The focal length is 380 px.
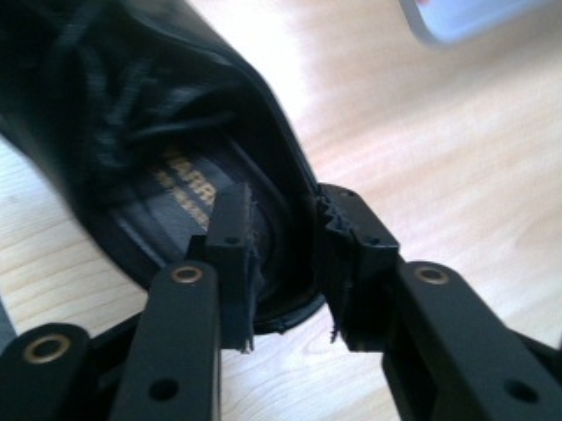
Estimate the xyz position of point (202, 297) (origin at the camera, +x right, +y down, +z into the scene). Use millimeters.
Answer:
(-14, 16, 67)

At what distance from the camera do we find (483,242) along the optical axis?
0.287 meters

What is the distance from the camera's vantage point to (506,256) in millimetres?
294

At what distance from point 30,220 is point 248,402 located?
16.7 centimetres

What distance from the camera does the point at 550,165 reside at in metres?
0.304

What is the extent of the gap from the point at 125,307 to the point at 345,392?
152mm

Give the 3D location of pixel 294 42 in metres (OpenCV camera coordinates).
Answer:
(0.008, -0.103, 0.236)

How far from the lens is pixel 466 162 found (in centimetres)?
27.9

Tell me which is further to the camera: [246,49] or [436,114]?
[436,114]

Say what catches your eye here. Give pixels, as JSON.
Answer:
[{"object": "shoe", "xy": [139, 106]}]

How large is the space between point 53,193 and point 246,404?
0.169m

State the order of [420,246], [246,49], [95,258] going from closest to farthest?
[95,258], [246,49], [420,246]

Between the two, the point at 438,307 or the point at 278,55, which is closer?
the point at 438,307

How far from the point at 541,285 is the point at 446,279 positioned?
0.285m

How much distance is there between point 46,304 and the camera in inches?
7.74

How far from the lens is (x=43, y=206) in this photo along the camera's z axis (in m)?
0.195

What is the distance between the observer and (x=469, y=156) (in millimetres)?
280

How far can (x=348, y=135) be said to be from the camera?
25.0 cm
